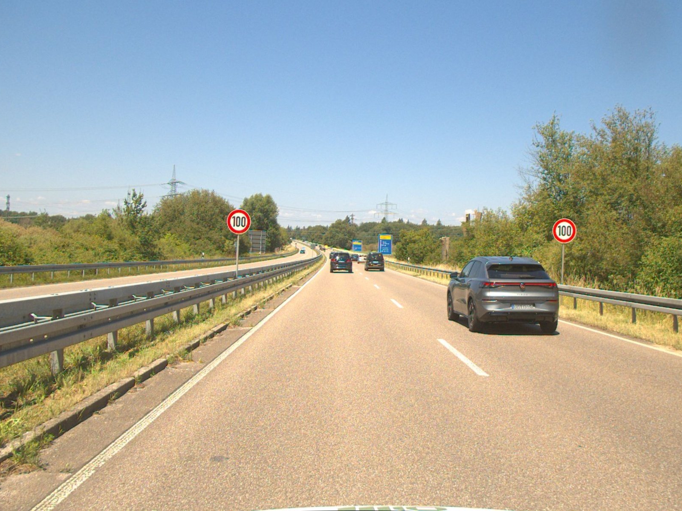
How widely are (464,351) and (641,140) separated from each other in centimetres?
2045

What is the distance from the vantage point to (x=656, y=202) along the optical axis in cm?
2483

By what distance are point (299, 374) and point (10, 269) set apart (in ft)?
75.8

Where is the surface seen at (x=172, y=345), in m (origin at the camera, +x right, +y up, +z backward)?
(-2.51, -1.29, -10.33)

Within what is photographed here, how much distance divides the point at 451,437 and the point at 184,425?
7.71ft

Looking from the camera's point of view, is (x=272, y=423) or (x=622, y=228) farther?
(x=622, y=228)

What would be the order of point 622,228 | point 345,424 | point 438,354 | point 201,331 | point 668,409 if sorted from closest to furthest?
point 345,424, point 668,409, point 438,354, point 201,331, point 622,228

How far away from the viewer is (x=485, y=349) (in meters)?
11.3

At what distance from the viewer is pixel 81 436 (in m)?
5.87

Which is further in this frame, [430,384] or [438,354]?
[438,354]

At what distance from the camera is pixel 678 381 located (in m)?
8.45

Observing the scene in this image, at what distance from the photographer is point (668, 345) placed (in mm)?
11923

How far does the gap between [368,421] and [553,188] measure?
34.4m

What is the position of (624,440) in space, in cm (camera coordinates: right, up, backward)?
(235, -147, -567)

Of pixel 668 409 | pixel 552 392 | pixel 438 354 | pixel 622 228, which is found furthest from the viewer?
pixel 622 228

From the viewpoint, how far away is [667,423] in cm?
631

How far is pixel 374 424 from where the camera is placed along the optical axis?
624 centimetres

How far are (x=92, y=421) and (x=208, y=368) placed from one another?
2990 millimetres

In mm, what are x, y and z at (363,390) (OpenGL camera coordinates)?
(258, -1458, -7809)

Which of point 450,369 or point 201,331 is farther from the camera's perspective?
point 201,331

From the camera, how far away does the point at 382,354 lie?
34.7 feet

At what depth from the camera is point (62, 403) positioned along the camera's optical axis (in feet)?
20.7

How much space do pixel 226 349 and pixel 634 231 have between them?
18.9 metres
